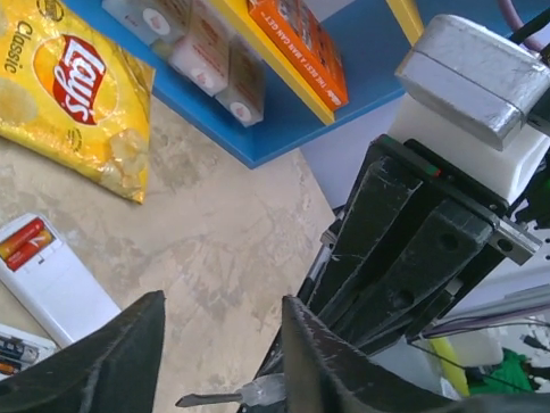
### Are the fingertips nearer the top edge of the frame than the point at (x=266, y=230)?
No.

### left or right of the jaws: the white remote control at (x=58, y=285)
left

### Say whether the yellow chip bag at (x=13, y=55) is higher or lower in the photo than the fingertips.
In the photo, the yellow chip bag at (x=13, y=55) appears higher than the fingertips.

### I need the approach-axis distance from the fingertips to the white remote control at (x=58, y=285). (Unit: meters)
Close to 0.106 meters.

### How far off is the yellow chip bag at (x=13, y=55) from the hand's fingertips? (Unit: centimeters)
About 32.7 centimeters straight-line.

